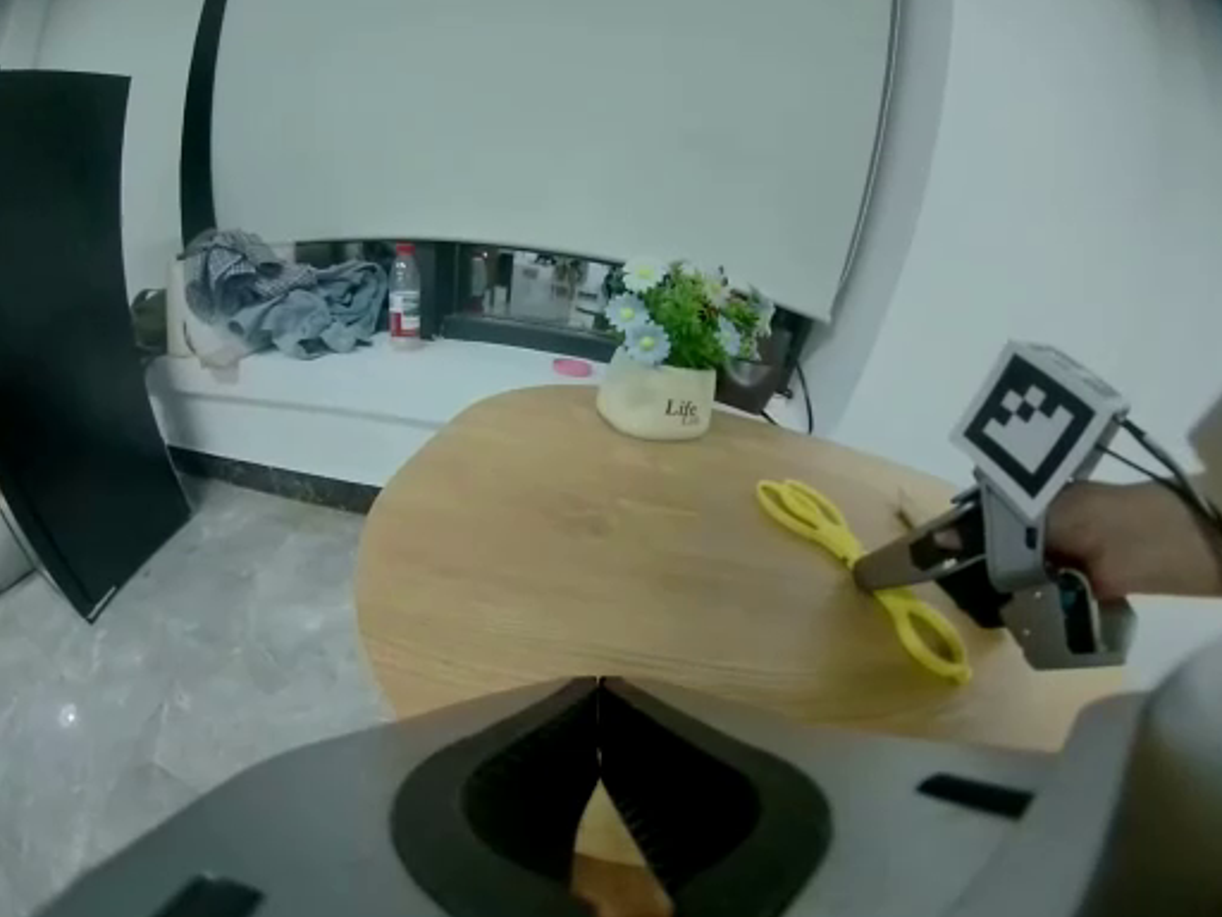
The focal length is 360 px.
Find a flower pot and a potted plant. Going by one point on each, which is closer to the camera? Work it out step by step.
Flower pot: pixel (647, 402), depth ≈ 34.3 cm
Potted plant: pixel (679, 323), depth ≈ 29.3 cm
Compare the depths: 29.3 < 34.3
Answer: potted plant
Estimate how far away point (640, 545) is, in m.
0.228
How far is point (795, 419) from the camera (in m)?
0.754
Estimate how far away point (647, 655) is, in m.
0.163
